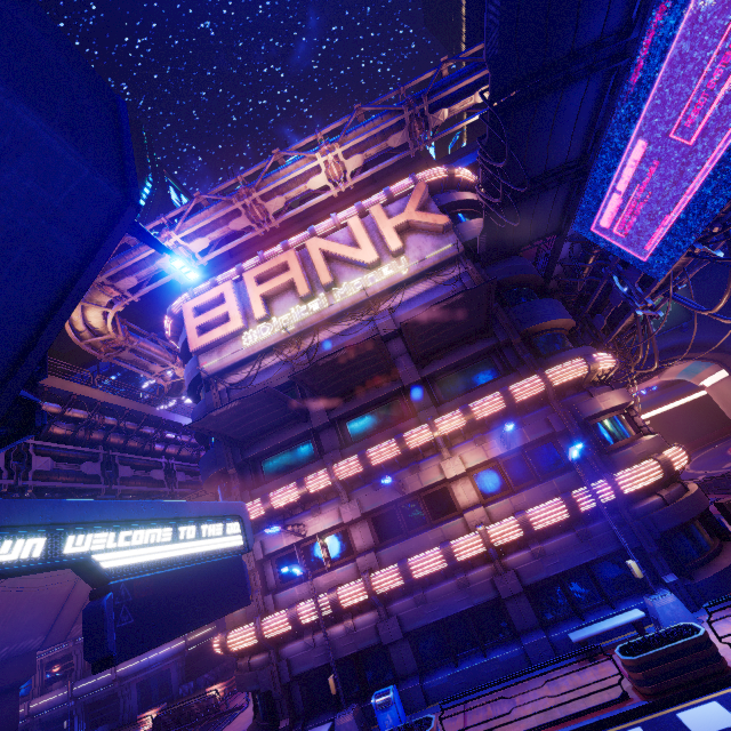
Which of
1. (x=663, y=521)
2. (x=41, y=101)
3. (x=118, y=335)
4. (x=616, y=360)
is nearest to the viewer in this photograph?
(x=41, y=101)

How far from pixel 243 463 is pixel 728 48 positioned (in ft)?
72.9

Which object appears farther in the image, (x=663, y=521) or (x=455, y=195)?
(x=455, y=195)

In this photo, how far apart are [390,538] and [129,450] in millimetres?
19326

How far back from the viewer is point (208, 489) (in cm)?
2103

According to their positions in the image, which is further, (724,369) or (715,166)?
(724,369)

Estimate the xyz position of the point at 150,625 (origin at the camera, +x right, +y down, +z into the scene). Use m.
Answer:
(-2.44, 2.94, 4.14)

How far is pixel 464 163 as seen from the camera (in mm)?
63406

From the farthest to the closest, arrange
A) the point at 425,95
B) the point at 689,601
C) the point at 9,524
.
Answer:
1. the point at 425,95
2. the point at 689,601
3. the point at 9,524

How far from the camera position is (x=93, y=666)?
368 cm

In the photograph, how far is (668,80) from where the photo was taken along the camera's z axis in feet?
33.8

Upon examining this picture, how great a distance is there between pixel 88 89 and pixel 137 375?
69246 millimetres

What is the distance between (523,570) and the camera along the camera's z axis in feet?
46.4

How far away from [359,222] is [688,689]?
68.9 ft

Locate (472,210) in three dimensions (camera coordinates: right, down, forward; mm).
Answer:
(6424, -9309, 21984)

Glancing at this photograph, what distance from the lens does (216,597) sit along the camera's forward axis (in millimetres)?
5242

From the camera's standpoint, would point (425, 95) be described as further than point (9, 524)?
Yes

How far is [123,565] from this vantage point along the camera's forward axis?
4.22 metres

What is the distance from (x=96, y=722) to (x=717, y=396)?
73.3 metres

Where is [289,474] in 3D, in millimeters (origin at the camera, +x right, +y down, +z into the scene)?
(-3724, 5349, 17922)

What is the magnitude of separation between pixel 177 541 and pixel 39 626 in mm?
25249

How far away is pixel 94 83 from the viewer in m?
5.43

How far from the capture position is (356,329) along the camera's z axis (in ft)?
64.8
